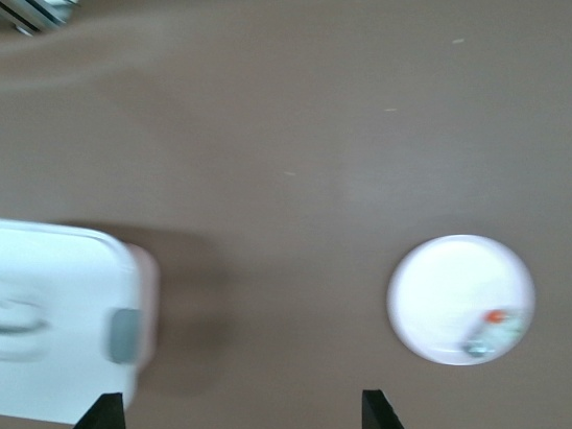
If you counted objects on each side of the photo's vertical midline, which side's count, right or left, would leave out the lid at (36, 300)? right
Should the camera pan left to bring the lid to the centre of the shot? yes
